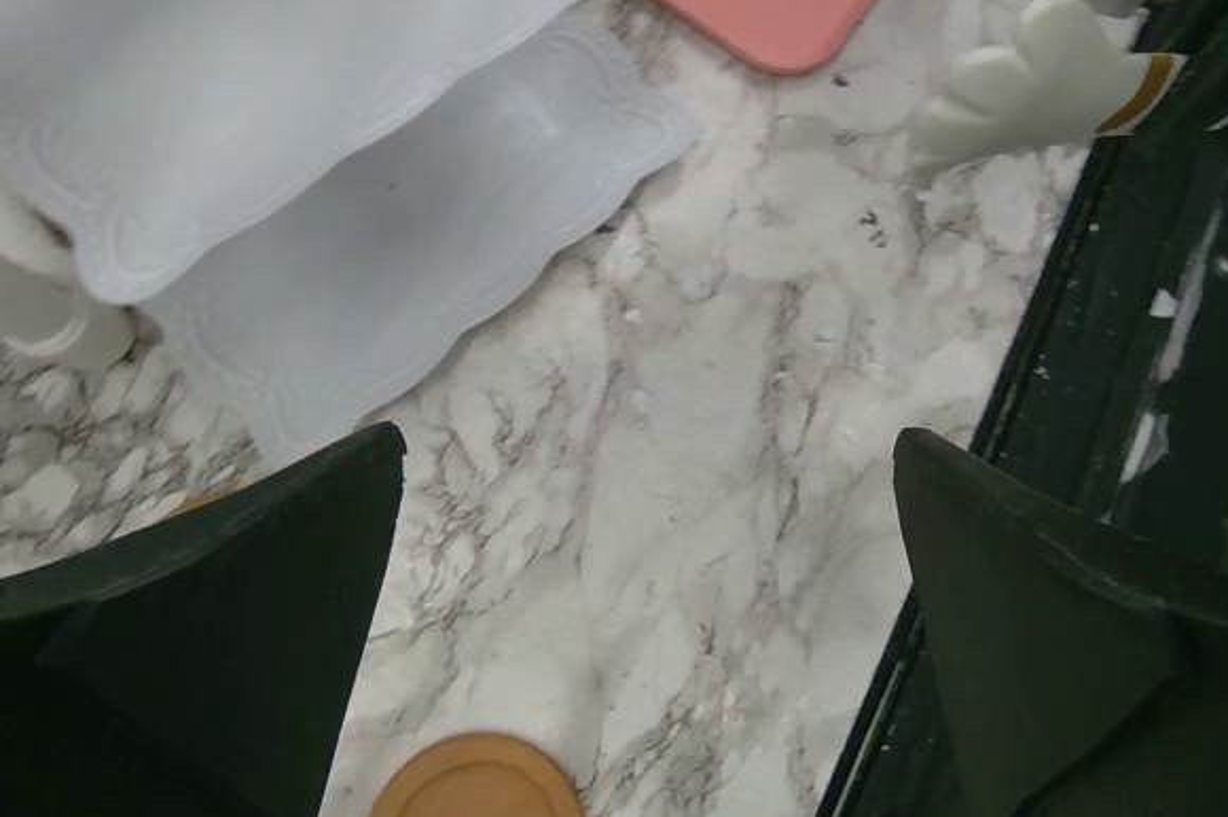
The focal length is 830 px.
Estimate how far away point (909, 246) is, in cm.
42.7
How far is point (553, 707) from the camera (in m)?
0.358
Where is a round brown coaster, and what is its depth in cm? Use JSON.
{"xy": [477, 786], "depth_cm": 34.3}
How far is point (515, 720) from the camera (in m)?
0.355
